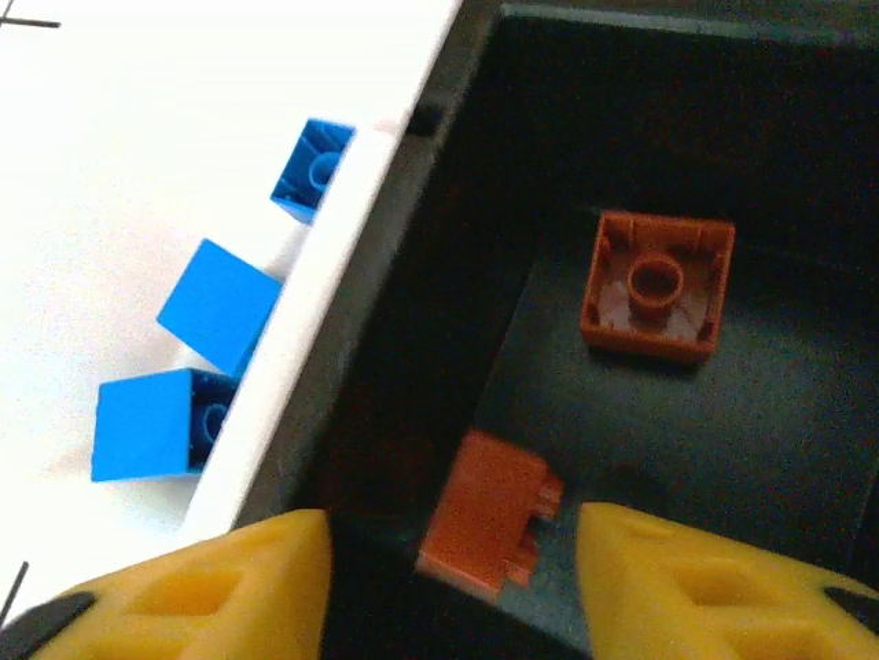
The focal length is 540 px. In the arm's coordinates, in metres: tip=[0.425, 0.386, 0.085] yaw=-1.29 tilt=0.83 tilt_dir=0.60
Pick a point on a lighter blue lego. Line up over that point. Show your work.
Lighter blue lego: at (160, 420)
Where the gripper would land: (512, 527)
Gap right in the picture ≈ -0.103 m
Gap up in the picture ≈ 0.032 m
Picture right, in the arm's axes = (cos(yaw), sin(yaw)) = (cos(-1.29), sin(-1.29)) = (0.277, -0.961)
Picture up, in the arm's axes = (-sin(yaw), cos(yaw)) = (0.961, 0.277)
Move = gap right × picture right + gap up × picture up = -0.103 × (0.277, -0.961) + 0.032 × (0.961, 0.277) = (0.002, 0.108) m
New position = tip + move = (0.425, 0.386) + (0.002, 0.108) = (0.427, 0.494) m
Distance to move = √(0.002² + 0.108²) = 0.108 m
Lined up before moving (within 0.02 m)? 0.108 ≥ 0.02, so no
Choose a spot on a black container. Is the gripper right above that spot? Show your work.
Black container: at (563, 110)
Where the gripper would land: (512, 527)
Gap right in the picture ≈ 0.026 m
Gap up in the picture ≈ 0.086 m
Picture right, in the arm's axes = (cos(yaw), sin(yaw)) = (cos(-1.29), sin(-1.29)) = (0.277, -0.961)
Picture up, in the arm's axes = (-sin(yaw), cos(yaw)) = (0.961, 0.277)
Move = gap right × picture right + gap up × picture up = 0.026 × (0.277, -0.961) + 0.086 × (0.961, 0.277) = (0.090, -0.001) m
New position = tip + move = (0.425, 0.386) + (0.090, -0.001) = (0.515, 0.385) m
Distance to move = √(0.090² + (-0.001)²) = 0.090 m
Lined up (within 0.02 m)? 0.090 ≥ 0.02, so no
